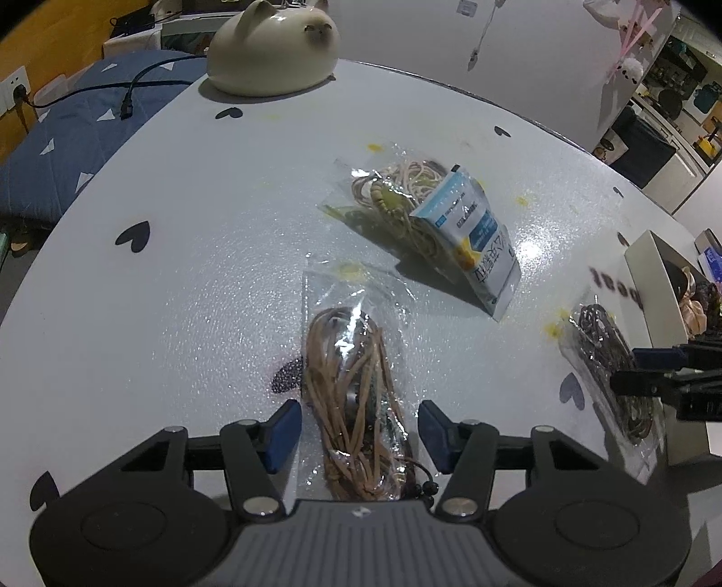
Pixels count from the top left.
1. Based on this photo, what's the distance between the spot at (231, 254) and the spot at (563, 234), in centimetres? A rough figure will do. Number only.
32
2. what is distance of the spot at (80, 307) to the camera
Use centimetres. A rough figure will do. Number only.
16
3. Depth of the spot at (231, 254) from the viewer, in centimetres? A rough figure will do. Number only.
20
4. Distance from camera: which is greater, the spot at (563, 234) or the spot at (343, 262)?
spot at (563, 234)
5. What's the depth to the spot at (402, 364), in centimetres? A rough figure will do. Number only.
19
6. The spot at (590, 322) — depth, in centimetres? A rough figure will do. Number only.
23
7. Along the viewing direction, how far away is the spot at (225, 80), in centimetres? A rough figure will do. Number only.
27
